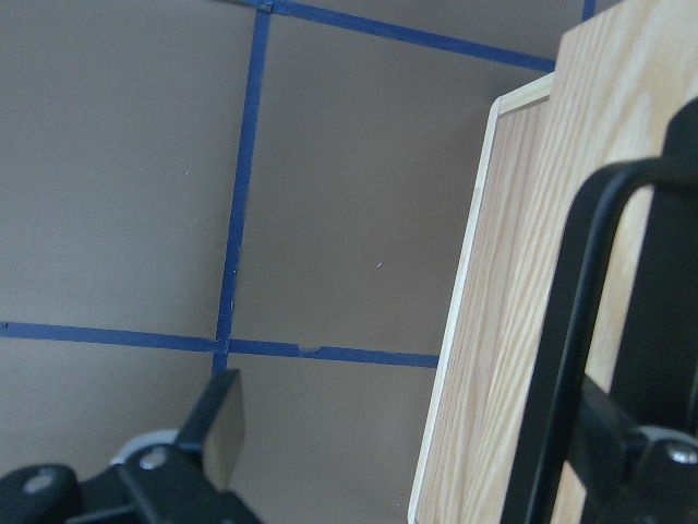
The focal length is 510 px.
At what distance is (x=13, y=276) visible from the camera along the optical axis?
332 millimetres

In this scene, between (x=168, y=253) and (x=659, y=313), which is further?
(x=168, y=253)

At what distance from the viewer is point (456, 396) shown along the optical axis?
35.1 cm

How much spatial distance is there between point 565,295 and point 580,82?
0.535 feet

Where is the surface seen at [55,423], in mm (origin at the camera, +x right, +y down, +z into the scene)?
(-207, 111, 347)

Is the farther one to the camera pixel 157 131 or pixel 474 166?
pixel 474 166

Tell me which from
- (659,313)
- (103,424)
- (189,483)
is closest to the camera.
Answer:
(189,483)

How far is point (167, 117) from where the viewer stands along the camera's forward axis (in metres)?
0.339

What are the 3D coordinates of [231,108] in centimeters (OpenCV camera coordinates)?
(-8.6, -10.3, 34.5)

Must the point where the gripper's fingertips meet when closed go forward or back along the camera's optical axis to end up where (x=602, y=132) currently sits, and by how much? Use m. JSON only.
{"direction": "forward", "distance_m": 0.066}

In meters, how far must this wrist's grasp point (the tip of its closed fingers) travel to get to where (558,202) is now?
0.141

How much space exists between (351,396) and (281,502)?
9.5 centimetres

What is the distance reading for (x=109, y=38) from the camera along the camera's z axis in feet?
1.074

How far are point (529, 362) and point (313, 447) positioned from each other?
195 mm

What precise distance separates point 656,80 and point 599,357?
11.1 cm

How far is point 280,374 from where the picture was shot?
371mm

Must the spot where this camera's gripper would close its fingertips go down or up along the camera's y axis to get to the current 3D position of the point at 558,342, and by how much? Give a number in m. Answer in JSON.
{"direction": "up", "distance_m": 0.018}

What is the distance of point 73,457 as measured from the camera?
0.352 meters

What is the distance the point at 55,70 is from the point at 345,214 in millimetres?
208

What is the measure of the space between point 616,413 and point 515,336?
0.506ft

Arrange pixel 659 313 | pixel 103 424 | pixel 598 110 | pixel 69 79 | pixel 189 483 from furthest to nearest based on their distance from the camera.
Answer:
1. pixel 103 424
2. pixel 69 79
3. pixel 598 110
4. pixel 659 313
5. pixel 189 483

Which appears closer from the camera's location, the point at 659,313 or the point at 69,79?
the point at 659,313

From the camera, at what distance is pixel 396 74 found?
1.192ft

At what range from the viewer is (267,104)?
0.349 m

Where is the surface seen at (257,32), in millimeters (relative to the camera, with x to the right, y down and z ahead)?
(-67, -153, 343)

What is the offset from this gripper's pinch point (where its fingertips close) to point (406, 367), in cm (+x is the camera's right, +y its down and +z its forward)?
(2.5, 4.3, 23.0)

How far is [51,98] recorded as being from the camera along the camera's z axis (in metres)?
0.325
